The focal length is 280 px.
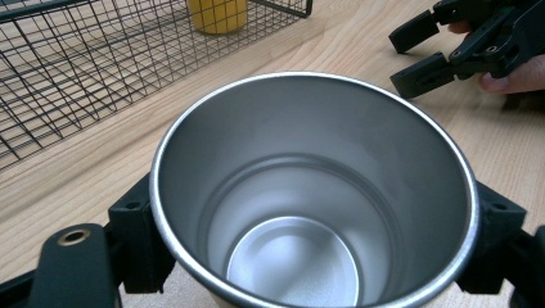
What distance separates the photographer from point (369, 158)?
9.5 centimetres

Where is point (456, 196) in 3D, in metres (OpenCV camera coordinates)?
(0.043, 0.010, 0.064)

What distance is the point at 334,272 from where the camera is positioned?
115mm

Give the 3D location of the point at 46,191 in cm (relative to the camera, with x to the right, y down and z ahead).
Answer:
(-13.3, 2.2, 16.3)

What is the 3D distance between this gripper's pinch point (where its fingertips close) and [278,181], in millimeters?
9

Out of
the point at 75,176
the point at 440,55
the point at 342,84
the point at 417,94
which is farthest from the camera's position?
the point at 417,94

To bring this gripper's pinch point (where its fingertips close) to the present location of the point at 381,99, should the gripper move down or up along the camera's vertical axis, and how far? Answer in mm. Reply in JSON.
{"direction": "up", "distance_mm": 24}

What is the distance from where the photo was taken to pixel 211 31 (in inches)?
11.79

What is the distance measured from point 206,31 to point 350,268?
280 mm

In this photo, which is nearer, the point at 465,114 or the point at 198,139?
the point at 198,139

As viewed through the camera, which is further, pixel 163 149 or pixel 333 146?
pixel 333 146

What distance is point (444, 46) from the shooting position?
0.300 meters

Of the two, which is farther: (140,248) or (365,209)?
(365,209)

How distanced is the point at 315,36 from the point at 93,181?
258 mm

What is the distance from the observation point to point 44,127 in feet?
0.655

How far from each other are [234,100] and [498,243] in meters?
0.076

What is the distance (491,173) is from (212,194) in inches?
7.11

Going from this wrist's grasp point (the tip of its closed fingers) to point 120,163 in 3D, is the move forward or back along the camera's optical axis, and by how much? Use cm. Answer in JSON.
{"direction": "forward", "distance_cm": 6.5}

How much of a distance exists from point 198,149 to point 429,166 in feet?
0.211

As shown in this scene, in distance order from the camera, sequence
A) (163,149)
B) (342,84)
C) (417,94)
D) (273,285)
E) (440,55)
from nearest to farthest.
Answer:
(163,149) < (342,84) < (273,285) < (440,55) < (417,94)

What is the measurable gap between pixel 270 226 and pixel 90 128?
0.156 metres

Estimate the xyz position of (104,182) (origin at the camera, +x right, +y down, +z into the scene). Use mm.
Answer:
(-102, 17, 168)

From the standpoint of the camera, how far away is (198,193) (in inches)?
3.41

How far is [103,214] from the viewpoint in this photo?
0.503ft

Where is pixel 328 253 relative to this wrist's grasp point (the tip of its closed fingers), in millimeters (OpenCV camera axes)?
(15, 36, 9)

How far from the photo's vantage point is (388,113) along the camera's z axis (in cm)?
8.2

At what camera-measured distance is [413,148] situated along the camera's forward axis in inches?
3.10
